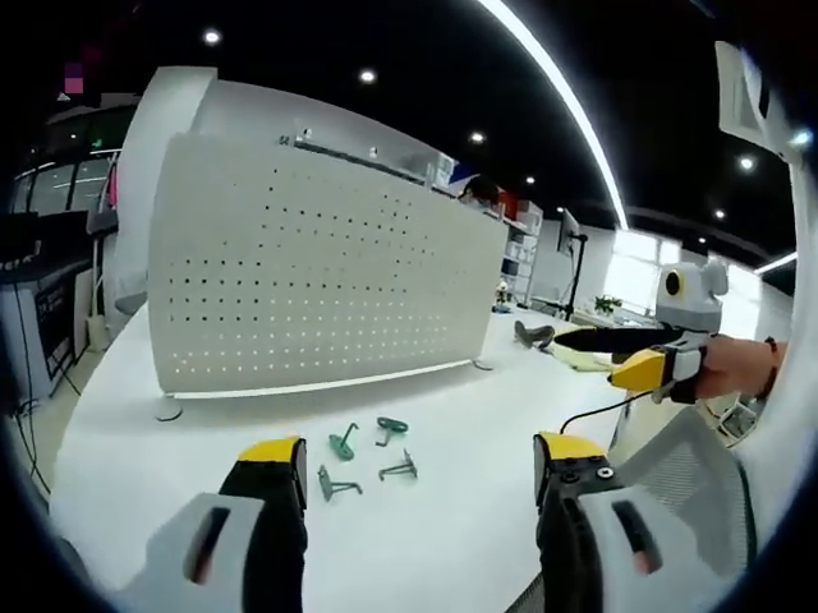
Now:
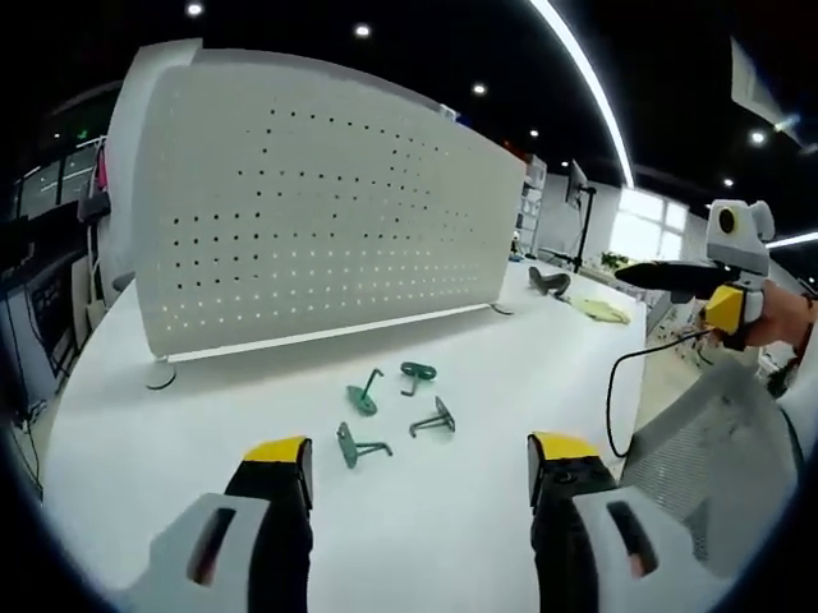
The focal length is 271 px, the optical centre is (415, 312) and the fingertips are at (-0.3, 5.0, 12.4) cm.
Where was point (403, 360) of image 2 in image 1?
[379, 415]
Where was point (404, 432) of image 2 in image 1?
[374, 476]
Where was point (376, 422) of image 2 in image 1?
[351, 466]
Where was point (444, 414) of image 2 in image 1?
[409, 463]
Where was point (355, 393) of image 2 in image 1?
[336, 441]
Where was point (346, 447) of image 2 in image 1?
[324, 484]
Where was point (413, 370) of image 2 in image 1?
[387, 425]
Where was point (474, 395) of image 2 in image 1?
[443, 446]
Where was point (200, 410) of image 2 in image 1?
[203, 442]
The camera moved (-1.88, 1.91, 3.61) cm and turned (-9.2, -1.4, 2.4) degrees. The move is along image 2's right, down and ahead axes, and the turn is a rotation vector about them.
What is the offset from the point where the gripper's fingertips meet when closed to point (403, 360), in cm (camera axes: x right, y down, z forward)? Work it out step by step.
Match in image 1: (379, 415)
Lens distortion: too large to triangulate
Estimated depth ≈ 37.2 cm
Right of the camera ≈ -1.8 cm
Down from the camera ≈ 6.7 cm
Offset = (right, down, depth) − fingertips = (-1.8, 6.7, 37.2) − (-0.3, 5.0, 12.4) = (-1.5, 1.7, 24.8) cm
Between the fingers? no
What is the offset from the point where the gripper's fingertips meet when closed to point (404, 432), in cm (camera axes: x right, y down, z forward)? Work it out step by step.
Match in image 1: (374, 476)
Lens distortion: too large to triangulate
Estimated depth ≈ 24.9 cm
Right of the camera ≈ -1.1 cm
Down from the camera ≈ 11.9 cm
Offset = (right, down, depth) − fingertips = (-1.1, 11.9, 24.9) − (-0.3, 5.0, 12.4) = (-0.8, 6.9, 12.5) cm
Between the fingers? no
